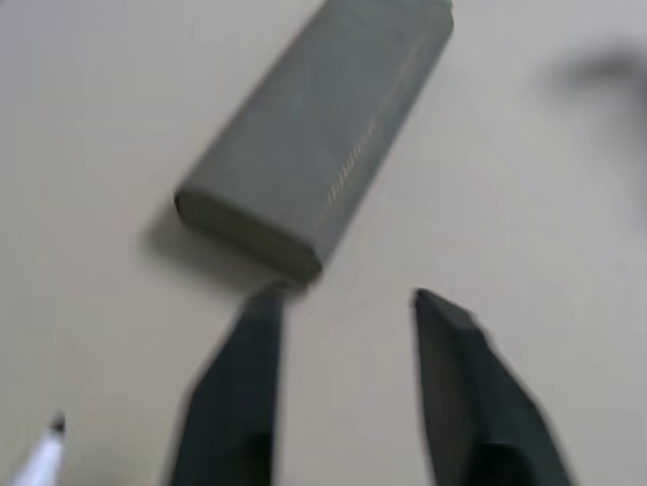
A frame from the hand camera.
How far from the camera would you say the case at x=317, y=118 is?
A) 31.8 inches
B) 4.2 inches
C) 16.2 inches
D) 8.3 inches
D) 8.3 inches
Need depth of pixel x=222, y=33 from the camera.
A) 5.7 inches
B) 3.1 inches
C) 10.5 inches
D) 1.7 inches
C) 10.5 inches
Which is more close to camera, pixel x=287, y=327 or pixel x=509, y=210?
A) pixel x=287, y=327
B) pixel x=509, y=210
A) pixel x=287, y=327
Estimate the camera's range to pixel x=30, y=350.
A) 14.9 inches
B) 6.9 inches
B) 6.9 inches
